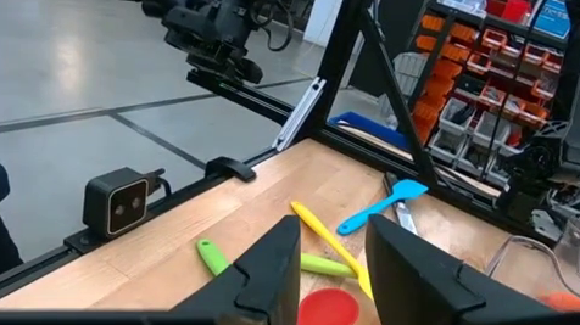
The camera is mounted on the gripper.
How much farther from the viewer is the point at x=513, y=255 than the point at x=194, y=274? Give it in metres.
0.21 m
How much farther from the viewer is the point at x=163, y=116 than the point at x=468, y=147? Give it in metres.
0.52 m
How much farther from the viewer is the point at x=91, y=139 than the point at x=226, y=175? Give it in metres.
1.59 m
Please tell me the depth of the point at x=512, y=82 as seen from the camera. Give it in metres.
2.04 m
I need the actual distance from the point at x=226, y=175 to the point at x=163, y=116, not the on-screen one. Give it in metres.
2.30 m
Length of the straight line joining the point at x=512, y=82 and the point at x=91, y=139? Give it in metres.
2.24 m
